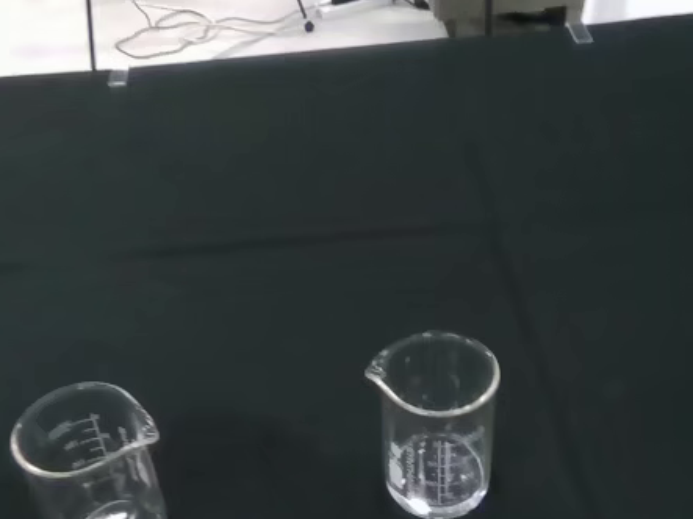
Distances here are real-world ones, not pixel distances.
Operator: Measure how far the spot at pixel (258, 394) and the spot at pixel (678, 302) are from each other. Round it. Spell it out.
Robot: twelve inches
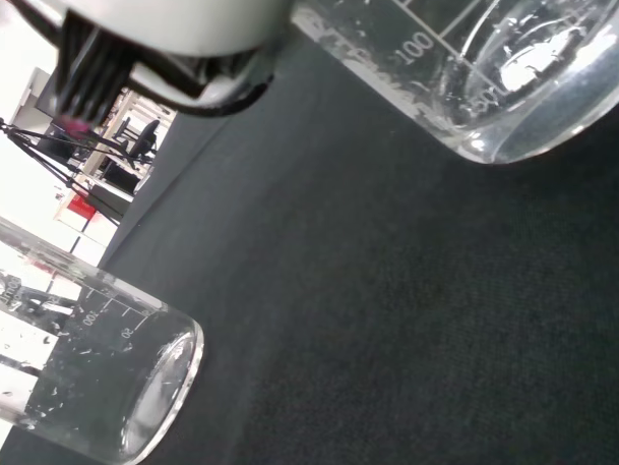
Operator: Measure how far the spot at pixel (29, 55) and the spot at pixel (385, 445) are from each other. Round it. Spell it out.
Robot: two hundred twenty-six inches
